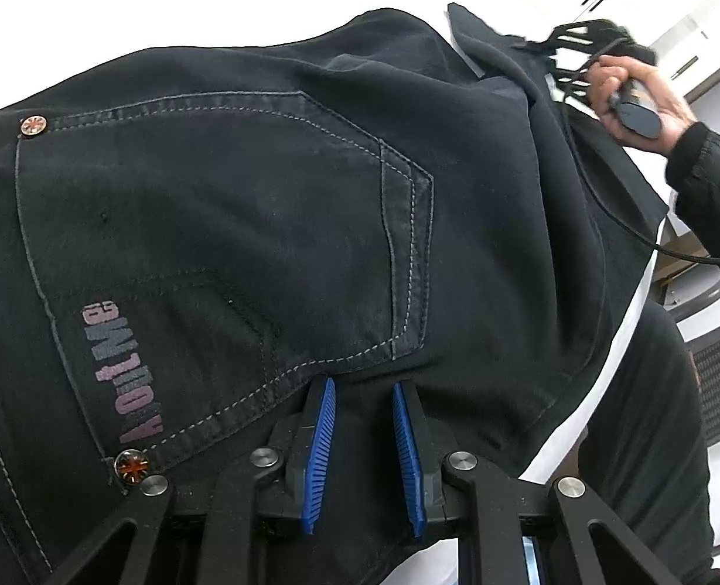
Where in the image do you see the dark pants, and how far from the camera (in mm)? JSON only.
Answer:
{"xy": [232, 203], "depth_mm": 114}

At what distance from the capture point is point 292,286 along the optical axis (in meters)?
0.12

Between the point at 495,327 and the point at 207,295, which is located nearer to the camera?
the point at 207,295

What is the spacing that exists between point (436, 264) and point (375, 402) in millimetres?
62

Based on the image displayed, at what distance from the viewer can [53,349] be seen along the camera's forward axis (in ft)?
0.24

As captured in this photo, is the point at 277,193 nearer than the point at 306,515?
No

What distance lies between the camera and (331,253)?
130 millimetres

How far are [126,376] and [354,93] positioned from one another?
0.467ft

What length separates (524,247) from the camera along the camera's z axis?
160mm

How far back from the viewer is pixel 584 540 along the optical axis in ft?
0.15

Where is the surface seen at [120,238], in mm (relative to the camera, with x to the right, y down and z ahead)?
(-74, -17, 95)

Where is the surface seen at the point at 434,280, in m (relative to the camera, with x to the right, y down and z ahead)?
(0.031, -0.005, 0.147)

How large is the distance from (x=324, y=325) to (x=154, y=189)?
0.07m

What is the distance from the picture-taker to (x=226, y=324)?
110 millimetres

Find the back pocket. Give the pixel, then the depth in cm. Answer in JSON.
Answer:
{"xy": [215, 250], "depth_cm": 10.9}

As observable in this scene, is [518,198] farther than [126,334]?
Yes

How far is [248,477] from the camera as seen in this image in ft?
0.23

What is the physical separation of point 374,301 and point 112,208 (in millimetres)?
98

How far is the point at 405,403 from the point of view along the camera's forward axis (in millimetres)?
107
